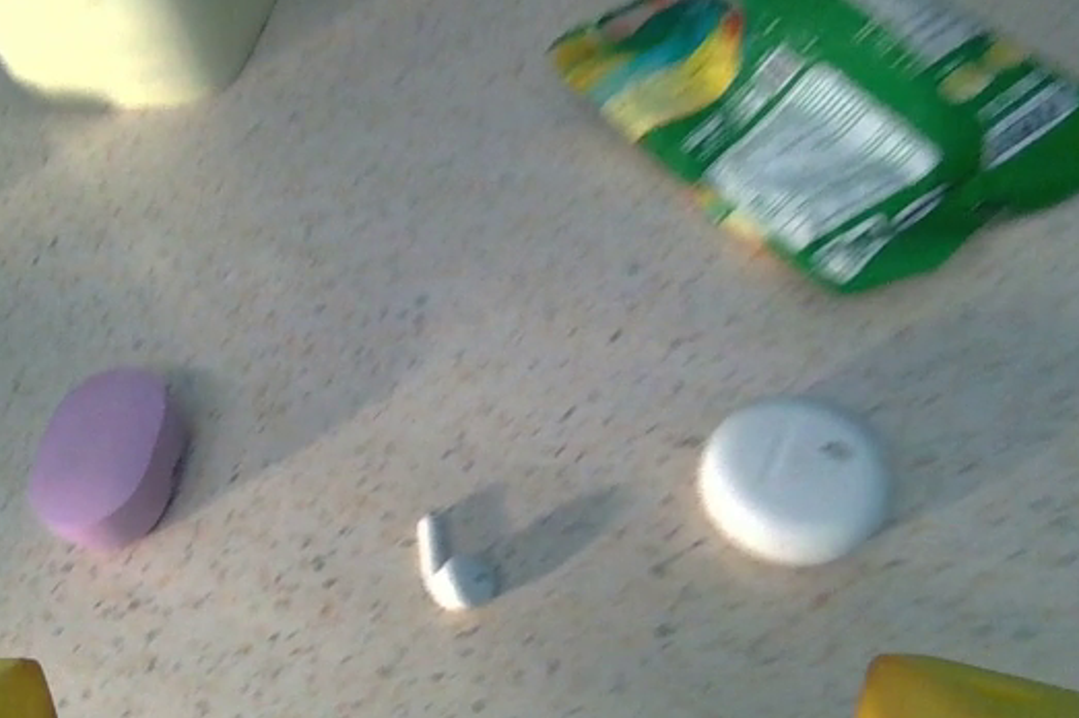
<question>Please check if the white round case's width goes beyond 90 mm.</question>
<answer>no</answer>
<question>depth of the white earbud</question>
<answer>229 mm</answer>
